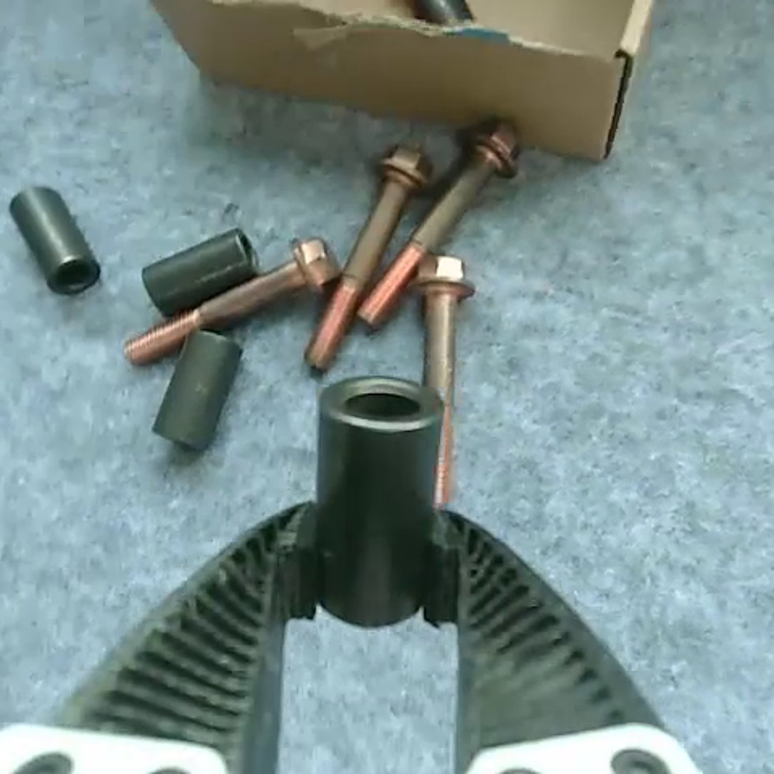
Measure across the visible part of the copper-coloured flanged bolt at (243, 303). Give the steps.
Real size ≈ 7.3 cm
Endpoints: (145, 363), (330, 252)
Size in pixels = √((330 - 145)² + (363 - 252)²) = 216 px
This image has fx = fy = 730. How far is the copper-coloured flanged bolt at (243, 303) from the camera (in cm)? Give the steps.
Distance = focal length · real size / size in pixels = 730 · 7.3 / 216 = 24.7 cm
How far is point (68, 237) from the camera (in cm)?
24.2
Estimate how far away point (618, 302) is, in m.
0.224
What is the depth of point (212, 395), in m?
0.223
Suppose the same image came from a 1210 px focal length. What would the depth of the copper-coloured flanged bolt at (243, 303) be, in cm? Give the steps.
Distance = focal length · real size / size in pixels = 1210 · 7.3 / 216 = 40.9 cm
